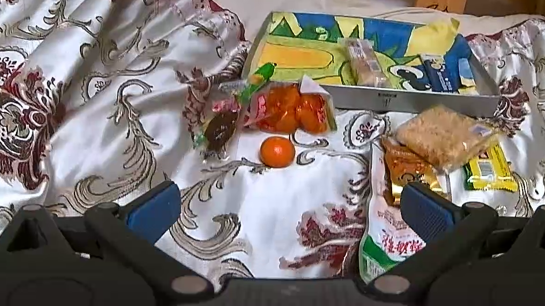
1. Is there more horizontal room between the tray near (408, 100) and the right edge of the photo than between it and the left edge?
no
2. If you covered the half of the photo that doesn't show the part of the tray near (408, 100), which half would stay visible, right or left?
right
